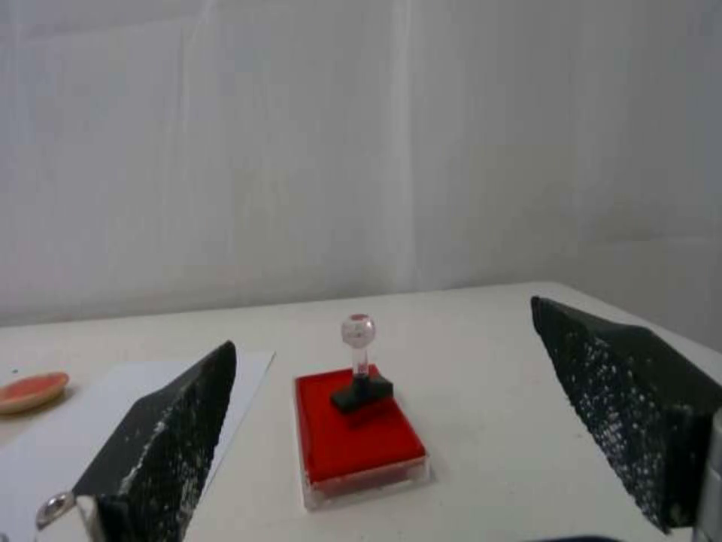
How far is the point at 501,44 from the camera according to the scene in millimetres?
592

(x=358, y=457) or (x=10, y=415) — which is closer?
(x=358, y=457)

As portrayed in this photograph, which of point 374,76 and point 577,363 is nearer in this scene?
point 577,363

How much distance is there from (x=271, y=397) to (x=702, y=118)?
742 millimetres

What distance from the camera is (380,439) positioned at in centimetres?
26.4

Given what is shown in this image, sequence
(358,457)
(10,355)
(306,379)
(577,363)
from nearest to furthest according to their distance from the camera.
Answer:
(577,363) → (358,457) → (306,379) → (10,355)

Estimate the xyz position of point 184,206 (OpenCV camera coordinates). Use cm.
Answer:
(-30.2, -8.8, 61.8)

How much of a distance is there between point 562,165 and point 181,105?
0.64m

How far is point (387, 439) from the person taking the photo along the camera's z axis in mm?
263

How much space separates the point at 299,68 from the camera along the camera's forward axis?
59.1cm

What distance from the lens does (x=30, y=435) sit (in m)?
0.32

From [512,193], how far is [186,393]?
62.7 cm

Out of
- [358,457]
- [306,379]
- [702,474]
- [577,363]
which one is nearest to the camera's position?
[702,474]

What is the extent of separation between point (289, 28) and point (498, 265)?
459 millimetres

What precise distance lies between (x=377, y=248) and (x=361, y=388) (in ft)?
1.18

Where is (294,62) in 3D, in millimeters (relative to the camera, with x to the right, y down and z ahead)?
(-109, -259, 590)

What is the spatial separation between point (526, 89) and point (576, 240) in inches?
8.47

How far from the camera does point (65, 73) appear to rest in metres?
0.59

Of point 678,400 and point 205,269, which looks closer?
point 678,400

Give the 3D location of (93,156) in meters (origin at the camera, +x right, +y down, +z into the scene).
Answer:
(-0.451, -0.151, 0.606)

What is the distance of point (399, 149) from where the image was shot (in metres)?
0.61

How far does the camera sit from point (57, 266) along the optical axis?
2.066ft

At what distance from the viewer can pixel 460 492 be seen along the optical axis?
22.9cm
